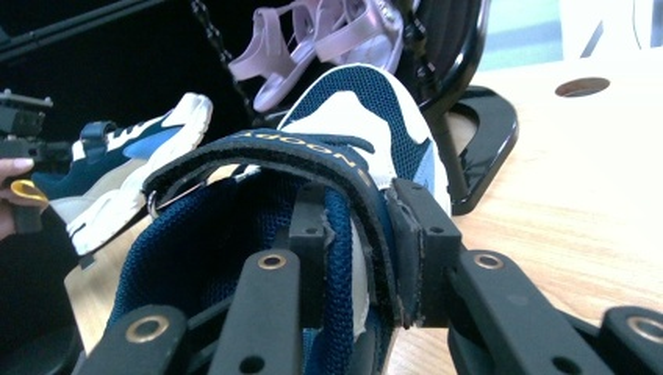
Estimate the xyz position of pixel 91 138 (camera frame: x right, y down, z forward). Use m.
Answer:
(-0.261, -0.053, 0.368)

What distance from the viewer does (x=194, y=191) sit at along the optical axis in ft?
0.310

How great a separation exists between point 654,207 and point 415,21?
199 mm

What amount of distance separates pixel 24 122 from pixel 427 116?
454mm

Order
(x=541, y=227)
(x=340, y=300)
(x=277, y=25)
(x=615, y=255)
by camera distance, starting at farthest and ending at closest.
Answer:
1. (x=277, y=25)
2. (x=541, y=227)
3. (x=615, y=255)
4. (x=340, y=300)

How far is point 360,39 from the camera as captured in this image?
0.246 meters

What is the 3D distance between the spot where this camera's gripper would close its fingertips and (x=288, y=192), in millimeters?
23

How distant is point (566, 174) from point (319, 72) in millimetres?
252

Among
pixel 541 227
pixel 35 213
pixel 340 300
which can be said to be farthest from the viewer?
pixel 35 213

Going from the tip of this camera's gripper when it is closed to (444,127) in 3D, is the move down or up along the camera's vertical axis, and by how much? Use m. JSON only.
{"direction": "up", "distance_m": 0.051}

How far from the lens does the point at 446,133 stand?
0.257 meters

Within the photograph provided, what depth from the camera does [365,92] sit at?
0.163 m

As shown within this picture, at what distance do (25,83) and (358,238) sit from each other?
1.238m

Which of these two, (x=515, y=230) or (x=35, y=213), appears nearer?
(x=515, y=230)

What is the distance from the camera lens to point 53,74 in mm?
964

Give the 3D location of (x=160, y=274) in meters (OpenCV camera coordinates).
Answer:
(-0.045, 0.023, 0.089)

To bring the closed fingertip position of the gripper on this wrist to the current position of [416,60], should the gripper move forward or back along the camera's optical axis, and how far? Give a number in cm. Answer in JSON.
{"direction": "forward", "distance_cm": 11.9}

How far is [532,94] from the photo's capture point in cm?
40.4

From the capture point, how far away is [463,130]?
1.312ft

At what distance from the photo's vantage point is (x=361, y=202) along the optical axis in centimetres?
8.1

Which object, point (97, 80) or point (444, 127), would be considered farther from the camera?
point (97, 80)

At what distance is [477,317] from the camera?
0.196 ft

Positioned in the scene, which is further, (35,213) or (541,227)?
(35,213)

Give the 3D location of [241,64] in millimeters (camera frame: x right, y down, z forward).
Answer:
(-89, -122, 339)

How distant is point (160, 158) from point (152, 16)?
96.7 cm

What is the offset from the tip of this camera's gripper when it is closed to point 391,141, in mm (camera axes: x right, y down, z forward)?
(16, -25, 29)

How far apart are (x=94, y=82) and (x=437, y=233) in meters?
1.252
